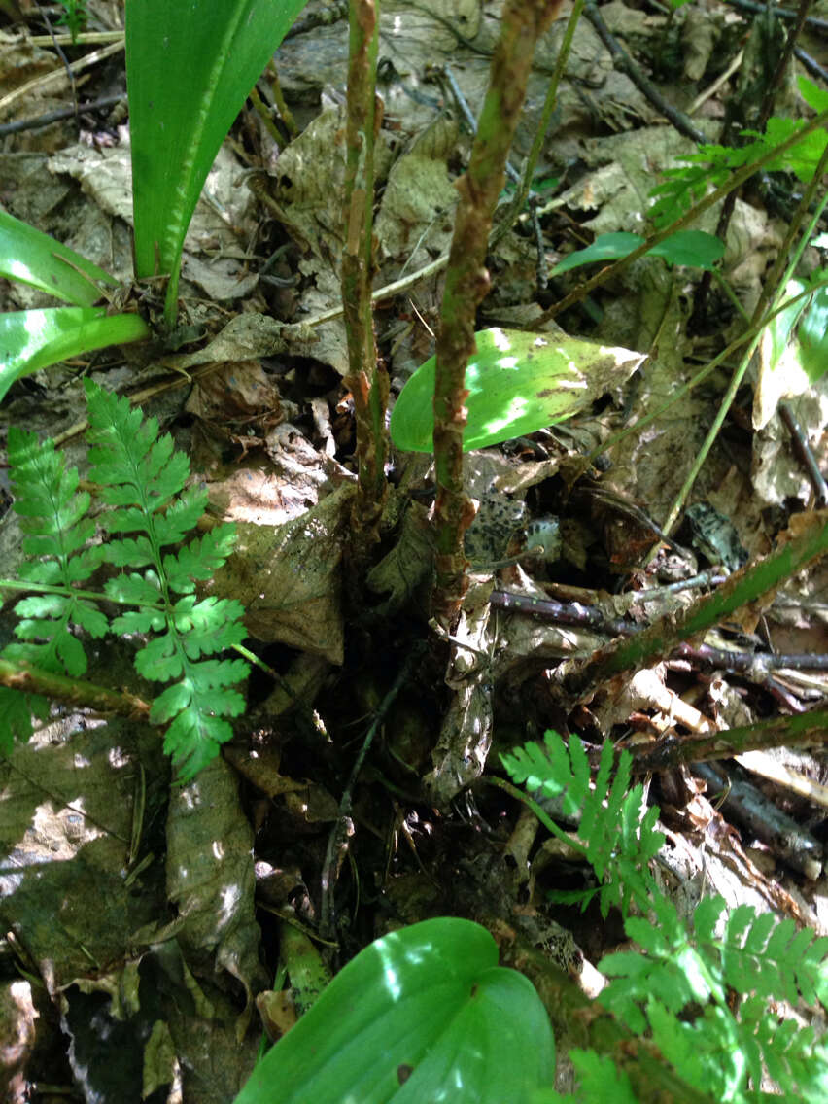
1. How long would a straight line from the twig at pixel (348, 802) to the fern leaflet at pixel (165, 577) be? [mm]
80 mm
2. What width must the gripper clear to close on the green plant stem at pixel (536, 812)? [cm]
0.2 cm
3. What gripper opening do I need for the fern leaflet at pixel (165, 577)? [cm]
2.9 cm
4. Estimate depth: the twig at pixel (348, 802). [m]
0.232 m
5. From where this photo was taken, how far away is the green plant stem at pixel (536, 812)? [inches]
8.2 in
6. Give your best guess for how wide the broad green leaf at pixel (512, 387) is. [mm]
29 mm
